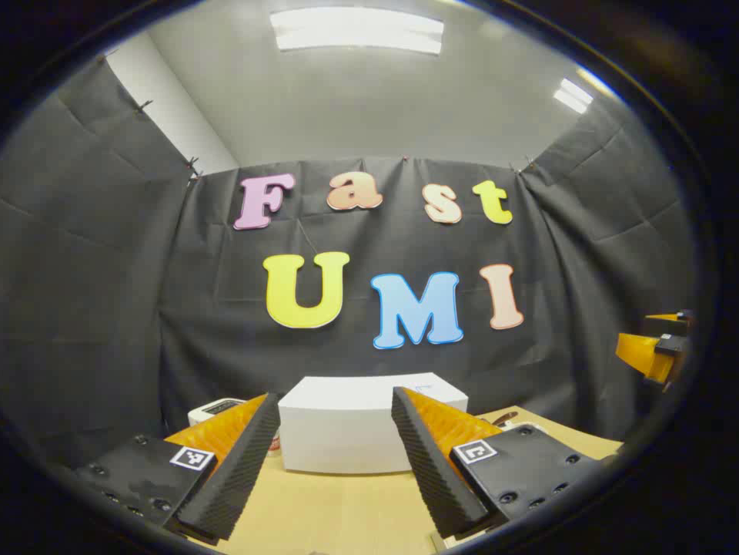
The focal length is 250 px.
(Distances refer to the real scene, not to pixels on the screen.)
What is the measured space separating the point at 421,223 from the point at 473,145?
212.0 centimetres

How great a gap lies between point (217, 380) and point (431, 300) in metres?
0.925

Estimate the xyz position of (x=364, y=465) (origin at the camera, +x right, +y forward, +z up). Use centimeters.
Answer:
(1.4, 41.1, -49.2)

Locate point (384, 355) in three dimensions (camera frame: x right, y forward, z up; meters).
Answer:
(0.062, 0.863, -0.324)

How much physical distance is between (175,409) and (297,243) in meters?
1.026

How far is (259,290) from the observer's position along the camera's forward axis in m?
0.893

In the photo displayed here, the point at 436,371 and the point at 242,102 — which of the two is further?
the point at 242,102

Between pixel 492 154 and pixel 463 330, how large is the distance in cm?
264.7

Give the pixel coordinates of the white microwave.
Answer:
(345, 431)

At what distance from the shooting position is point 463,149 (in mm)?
2369

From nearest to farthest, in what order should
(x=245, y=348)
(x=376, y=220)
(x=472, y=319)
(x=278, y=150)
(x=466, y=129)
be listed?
1. (x=245, y=348)
2. (x=472, y=319)
3. (x=376, y=220)
4. (x=466, y=129)
5. (x=278, y=150)

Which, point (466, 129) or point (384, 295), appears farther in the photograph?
point (466, 129)

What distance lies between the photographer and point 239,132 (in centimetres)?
199.2

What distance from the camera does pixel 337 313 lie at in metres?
0.895

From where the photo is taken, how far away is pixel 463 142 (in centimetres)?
226.6

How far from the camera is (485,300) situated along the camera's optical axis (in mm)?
959

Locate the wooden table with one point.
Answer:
[338, 509]

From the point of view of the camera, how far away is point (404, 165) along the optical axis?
1.223 metres

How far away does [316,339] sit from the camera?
2.830 ft
